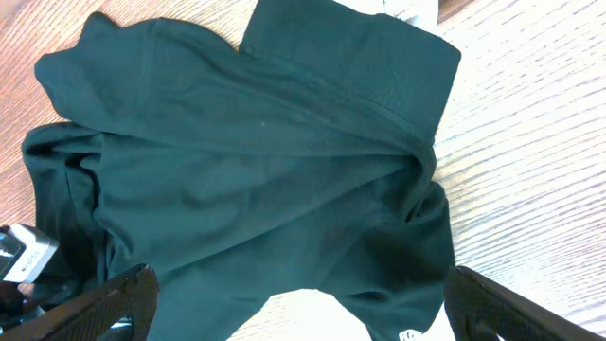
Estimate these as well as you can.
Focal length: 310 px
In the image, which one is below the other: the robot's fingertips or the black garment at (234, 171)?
the robot's fingertips
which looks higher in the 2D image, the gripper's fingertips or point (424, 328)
the gripper's fingertips
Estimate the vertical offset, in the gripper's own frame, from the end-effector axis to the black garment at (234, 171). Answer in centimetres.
5 down
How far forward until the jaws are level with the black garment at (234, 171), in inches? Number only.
8
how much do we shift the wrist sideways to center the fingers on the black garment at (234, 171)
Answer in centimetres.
6 to the left
